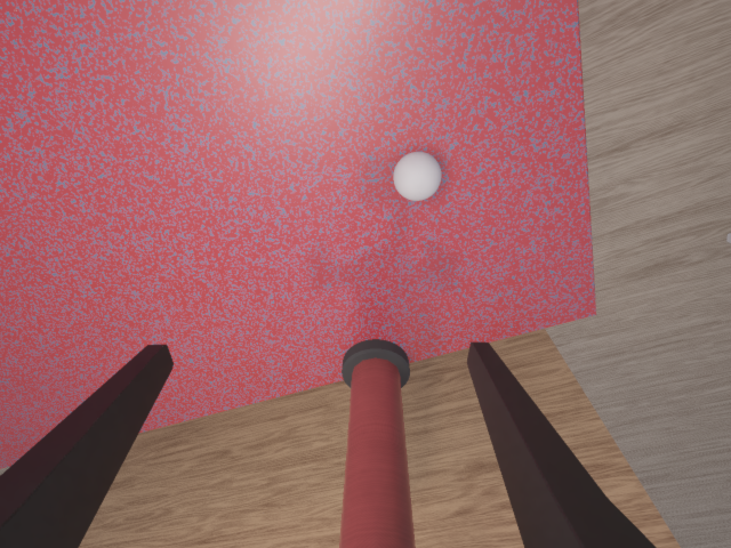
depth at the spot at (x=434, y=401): 72 cm
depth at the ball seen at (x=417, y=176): 30 cm
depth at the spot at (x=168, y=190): 35 cm
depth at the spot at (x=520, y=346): 75 cm
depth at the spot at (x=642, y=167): 122 cm
